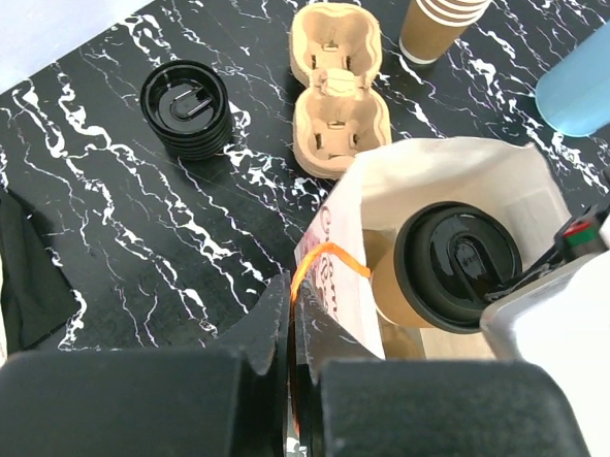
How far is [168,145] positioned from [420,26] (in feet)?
1.097

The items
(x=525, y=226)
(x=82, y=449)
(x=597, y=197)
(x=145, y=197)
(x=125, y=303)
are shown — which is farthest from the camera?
(x=597, y=197)

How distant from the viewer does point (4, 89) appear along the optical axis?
478 mm

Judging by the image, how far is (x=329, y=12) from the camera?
483 mm

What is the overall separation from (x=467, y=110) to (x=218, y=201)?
355 mm

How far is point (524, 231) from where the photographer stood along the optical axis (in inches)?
9.90

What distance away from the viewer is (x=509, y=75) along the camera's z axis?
0.571 m

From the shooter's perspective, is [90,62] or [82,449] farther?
[90,62]

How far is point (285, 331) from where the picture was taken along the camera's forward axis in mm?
94

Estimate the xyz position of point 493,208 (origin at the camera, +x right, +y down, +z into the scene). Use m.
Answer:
(0.126, -0.013, 0.269)

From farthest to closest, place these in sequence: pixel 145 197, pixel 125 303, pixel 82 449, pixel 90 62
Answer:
pixel 90 62
pixel 145 197
pixel 125 303
pixel 82 449

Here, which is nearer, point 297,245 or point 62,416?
point 62,416

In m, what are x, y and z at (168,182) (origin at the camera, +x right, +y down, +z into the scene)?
(-0.163, -0.055, 0.479)

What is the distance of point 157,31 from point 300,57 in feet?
0.673

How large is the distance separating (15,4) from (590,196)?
720 mm

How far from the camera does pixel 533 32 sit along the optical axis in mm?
593

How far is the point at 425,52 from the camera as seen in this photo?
0.531m

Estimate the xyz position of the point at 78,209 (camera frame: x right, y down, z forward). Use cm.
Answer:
(-26.1, -2.1, 45.9)

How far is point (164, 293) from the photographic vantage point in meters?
0.449

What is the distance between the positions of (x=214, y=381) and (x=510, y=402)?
0.024 m

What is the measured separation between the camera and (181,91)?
43.8 centimetres

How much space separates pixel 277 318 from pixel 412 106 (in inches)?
19.73
